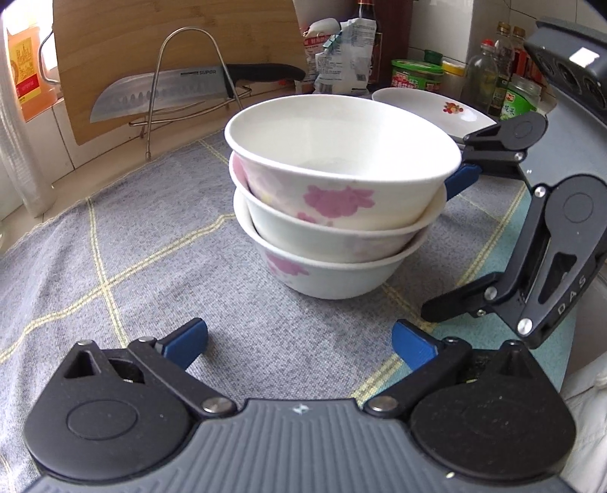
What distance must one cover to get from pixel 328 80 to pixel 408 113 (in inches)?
13.24

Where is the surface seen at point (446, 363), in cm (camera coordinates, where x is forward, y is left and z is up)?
(7.8, -4.7, -3.5)

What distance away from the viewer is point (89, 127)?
0.224 m

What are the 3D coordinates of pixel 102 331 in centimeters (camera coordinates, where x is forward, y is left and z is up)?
(14.0, 12.4, -4.8)

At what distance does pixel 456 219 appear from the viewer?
0.214m

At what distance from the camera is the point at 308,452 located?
1.66 inches

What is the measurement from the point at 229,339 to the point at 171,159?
0.224 meters

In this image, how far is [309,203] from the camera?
0.094 metres

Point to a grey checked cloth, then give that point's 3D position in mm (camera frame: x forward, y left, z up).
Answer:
(125,266), at (176, 126, -8)

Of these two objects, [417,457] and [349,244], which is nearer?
[417,457]

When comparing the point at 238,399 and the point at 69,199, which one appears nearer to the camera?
the point at 238,399

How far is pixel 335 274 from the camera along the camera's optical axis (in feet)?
0.391

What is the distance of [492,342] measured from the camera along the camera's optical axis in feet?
0.451

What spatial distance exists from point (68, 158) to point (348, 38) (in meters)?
0.475

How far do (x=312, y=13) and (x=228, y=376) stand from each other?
58.6cm

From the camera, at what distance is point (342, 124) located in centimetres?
16.0

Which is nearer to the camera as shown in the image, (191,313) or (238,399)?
(238,399)

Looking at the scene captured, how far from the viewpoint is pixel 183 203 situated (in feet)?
0.728
